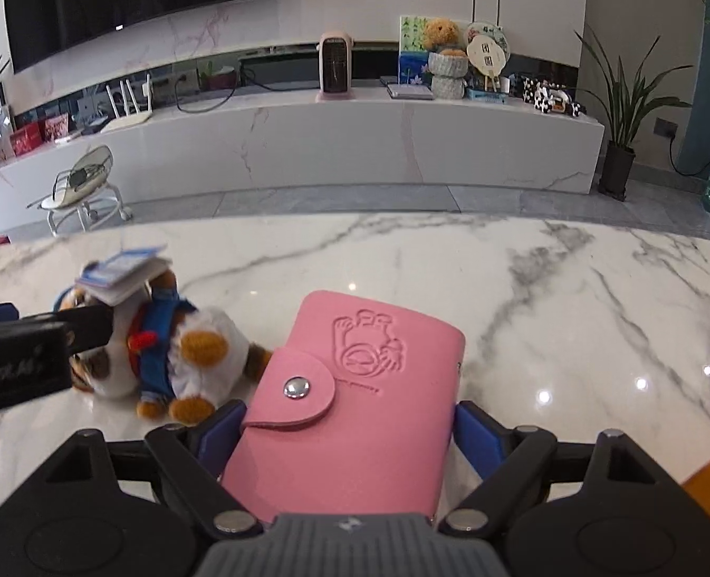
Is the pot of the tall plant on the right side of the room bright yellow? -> No, the pot of the tall plant on the right is dark in colour.
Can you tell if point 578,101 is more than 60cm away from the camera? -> Yes
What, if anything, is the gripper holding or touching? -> The gripper's jaws are positioned on either side of a pink item with a snap closure and appear to be gripping it.
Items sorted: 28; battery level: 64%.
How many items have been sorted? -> 28 items
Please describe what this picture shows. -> The picture shows a robotic gripper over a white marbled table with a pink snap-fastened case and a plush toy on it, while a long white cabinet holding various items and a potted plant stand in the background.
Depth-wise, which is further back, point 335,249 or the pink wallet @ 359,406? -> Point 335,249
